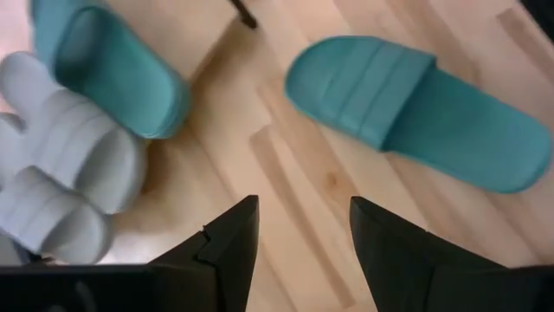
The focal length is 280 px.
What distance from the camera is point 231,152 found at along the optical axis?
0.369 meters

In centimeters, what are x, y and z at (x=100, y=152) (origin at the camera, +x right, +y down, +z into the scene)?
(-20.4, -0.6, 31.8)

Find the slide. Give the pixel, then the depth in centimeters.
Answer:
[415,103], 27.3 centimeters

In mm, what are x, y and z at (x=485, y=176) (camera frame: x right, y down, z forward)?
(199, 17, 269)

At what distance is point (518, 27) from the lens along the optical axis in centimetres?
28.5

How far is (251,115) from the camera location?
1.182 ft

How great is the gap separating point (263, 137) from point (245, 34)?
0.134 m

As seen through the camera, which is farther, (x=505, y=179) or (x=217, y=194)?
(x=217, y=194)

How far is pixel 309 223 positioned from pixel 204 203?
0.144 metres

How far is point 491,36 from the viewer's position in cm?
29.1

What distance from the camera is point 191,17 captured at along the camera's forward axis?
0.330m

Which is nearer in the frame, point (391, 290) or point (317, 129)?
point (391, 290)

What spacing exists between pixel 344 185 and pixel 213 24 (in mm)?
242

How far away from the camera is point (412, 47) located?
1.019 feet

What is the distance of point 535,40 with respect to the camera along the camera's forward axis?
0.923 feet

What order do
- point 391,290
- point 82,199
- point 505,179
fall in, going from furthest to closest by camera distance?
point 82,199, point 505,179, point 391,290

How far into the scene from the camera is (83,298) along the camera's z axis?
3.7 cm
